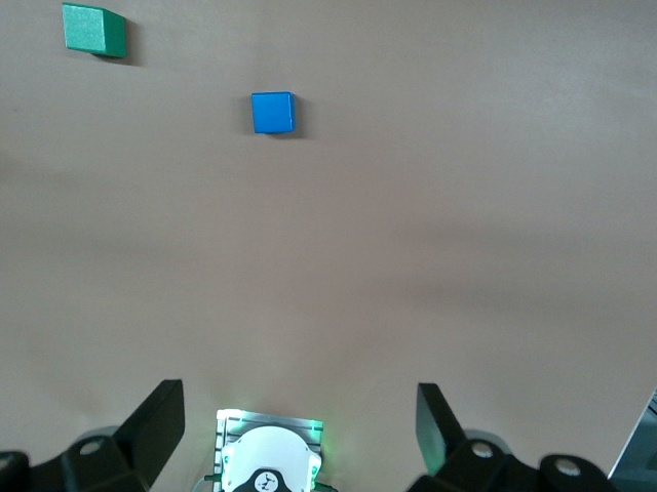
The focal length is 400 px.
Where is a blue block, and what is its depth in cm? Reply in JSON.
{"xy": [272, 108], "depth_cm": 50.3}
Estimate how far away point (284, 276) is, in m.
0.631
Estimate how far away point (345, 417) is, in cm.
72.3
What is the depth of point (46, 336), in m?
0.669
